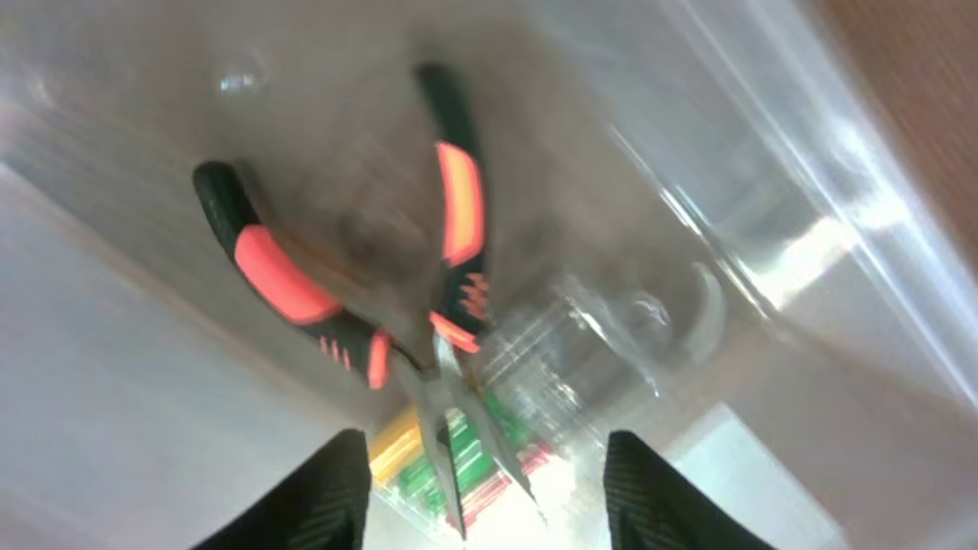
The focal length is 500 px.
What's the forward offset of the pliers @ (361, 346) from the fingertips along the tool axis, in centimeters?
approx. 6.9 centimeters

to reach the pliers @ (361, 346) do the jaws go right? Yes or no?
no

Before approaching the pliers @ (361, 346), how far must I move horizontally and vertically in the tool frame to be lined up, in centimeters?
left: 4.2 centimeters, then down: 2.0 centimeters

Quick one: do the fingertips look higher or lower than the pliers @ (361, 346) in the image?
lower

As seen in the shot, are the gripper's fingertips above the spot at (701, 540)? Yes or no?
yes

